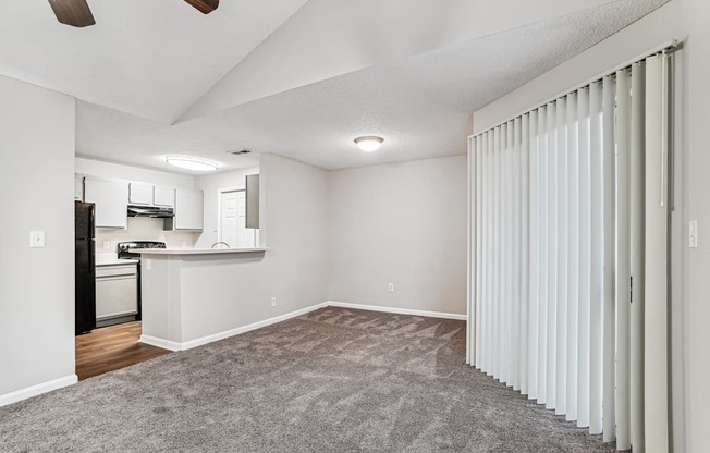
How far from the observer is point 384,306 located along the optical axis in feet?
17.6

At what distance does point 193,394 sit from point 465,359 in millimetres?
2334

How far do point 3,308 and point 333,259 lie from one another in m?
4.03

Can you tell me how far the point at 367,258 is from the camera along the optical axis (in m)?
5.53

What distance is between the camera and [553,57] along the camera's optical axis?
2160 mm

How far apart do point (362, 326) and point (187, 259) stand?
2.25m

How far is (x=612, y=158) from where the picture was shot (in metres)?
1.96

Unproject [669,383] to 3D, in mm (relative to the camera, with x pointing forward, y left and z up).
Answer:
(1652, -1500, -751)

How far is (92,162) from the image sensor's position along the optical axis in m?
4.89

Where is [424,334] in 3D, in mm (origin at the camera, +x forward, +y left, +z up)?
(4074, -814, -1275)

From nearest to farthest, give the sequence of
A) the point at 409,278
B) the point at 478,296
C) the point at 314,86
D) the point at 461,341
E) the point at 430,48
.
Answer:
the point at 430,48
the point at 314,86
the point at 478,296
the point at 461,341
the point at 409,278

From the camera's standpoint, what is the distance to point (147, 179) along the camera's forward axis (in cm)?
561

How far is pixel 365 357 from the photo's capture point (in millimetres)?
3342

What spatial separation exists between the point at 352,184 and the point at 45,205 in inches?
152

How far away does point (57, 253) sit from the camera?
8.86 ft

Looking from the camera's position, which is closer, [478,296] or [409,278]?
[478,296]

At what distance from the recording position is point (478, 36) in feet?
6.40

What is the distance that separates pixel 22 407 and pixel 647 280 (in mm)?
3912

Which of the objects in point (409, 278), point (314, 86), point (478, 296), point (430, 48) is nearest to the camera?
point (430, 48)

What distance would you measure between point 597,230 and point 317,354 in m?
2.60

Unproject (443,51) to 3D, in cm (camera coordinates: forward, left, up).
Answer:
(210, -54, 106)

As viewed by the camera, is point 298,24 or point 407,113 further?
point 407,113

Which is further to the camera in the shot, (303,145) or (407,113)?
(303,145)
